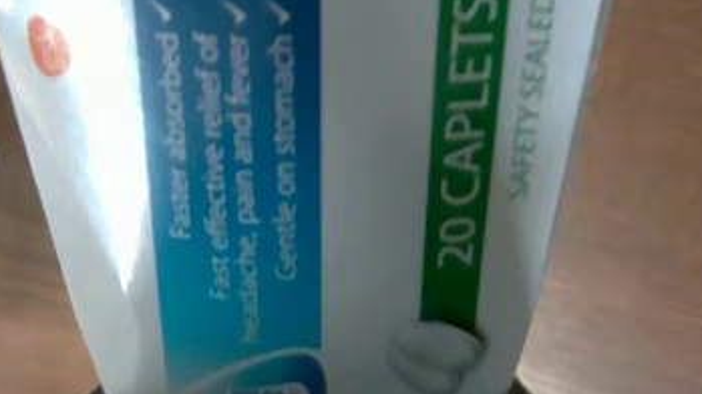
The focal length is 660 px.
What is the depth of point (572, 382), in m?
0.287
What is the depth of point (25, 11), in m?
0.051
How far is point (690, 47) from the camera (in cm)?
24.7
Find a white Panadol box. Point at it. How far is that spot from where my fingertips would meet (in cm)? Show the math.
Where the fingertips would meet: at (274, 386), depth ~ 9.5 cm
White Panadol box: at (296, 87), depth ~ 5.3 cm
Ahead = object depth - fingertip depth = 5.3 - 9.5 = -4.2 cm
Right of the fingertips ~ 0.2 cm
Down from the fingertips ~ -4.0 cm
Distance = sqrt(ahead**2 + right**2 + down**2) = sqrt((-4.2)**2 + 0.2**2 + (-4.0)**2) = 5.8 cm
